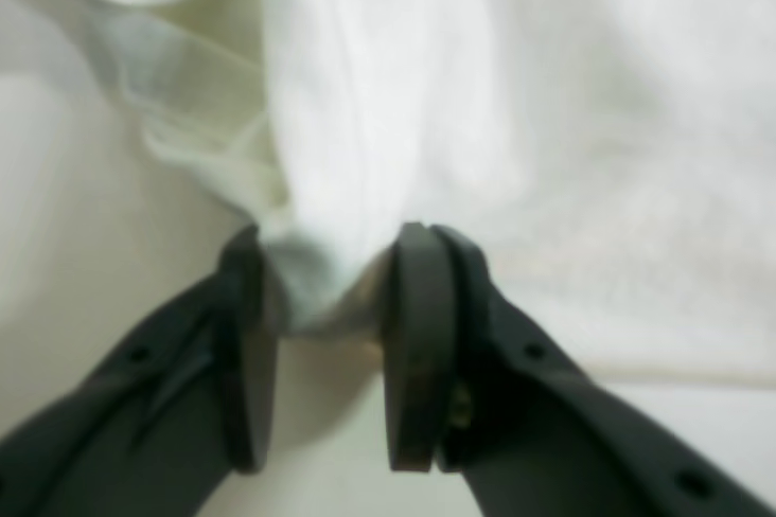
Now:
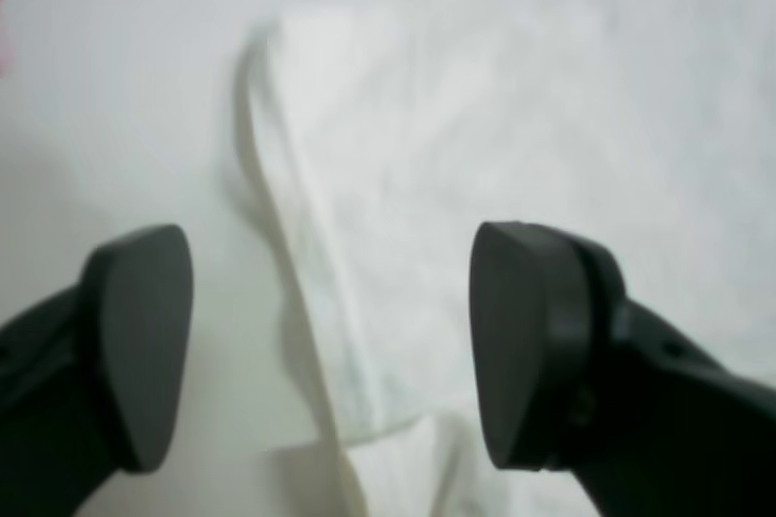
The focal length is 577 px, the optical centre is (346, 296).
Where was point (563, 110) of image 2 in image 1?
out of view
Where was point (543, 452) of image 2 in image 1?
on the gripper
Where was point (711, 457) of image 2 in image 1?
on the gripper
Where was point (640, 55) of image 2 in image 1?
out of view
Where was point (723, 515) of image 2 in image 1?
on the gripper
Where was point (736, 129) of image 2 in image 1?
out of view
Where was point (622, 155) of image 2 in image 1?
out of view
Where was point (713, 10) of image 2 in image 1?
out of view
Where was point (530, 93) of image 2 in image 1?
out of view
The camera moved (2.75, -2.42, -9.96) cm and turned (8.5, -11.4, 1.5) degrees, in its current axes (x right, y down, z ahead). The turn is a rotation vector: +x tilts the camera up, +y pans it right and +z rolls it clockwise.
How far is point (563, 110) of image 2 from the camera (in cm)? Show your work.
In image 1: out of view, so can't triangulate
Estimated depth ≈ 20.9 cm
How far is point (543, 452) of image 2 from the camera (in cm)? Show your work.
In image 1: it moves with the camera, so can't triangulate
Estimated depth ≈ 8.8 cm
